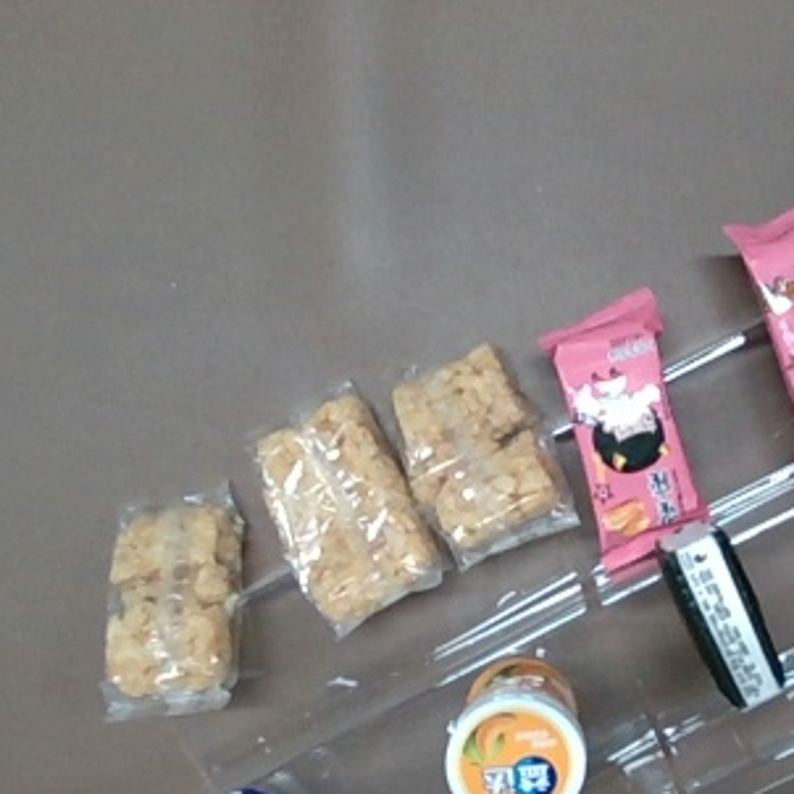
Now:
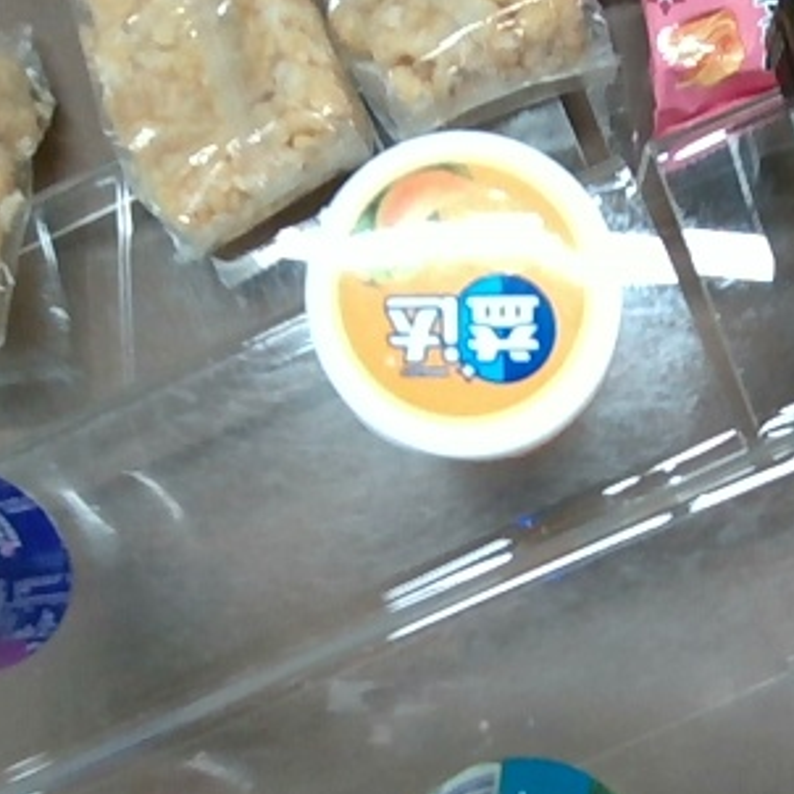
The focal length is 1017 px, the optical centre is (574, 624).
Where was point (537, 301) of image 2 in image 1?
[548, 766]
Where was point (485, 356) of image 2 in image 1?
[526, 790]
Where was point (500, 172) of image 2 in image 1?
[528, 714]
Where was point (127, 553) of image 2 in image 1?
[302, 780]
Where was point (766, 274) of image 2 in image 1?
hidden
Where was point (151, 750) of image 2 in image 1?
out of view
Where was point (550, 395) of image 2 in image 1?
out of view
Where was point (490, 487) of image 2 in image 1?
hidden
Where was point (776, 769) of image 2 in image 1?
out of view
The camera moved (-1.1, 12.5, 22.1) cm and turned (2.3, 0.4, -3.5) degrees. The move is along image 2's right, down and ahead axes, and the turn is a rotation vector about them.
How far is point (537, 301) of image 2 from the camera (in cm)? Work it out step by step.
In image 1: (548, 766)
Lens distortion: small
With the camera's turn undone = (548, 766) rotated by (-2.3, -0.4, 3.5) degrees = (531, 806)
Disparity in y = 806 - 301 = 505 px
Pixels from centre = 806 - 624 = 182 px
Depth = (focal length * move down - pixels from centre * move ahead) / disparity = (1017 * 12.5 - 182 * 22.1) / 505 = (12712.5 - 4022.2) / 505 = 8690.3 / 505 = 17.2 cm
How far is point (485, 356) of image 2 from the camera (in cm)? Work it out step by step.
In image 1: (526, 790)
Lens distortion: small
With the camera's turn undone = (526, 790) rotated by (-2.3, -0.4, 3.5) degrees = (507, 829)
Disparity in y = 829 - 356 = 473 px
Pixels from centre = 829 - 624 = 205 px
Depth = (focal length * move down - pixels from centre * move ahead) / disparity = (1017 * 12.5 - 205 * 22.1) / 473 = (12712.5 - 4530.5) / 473 = 8182 / 473 = 17.3 cm
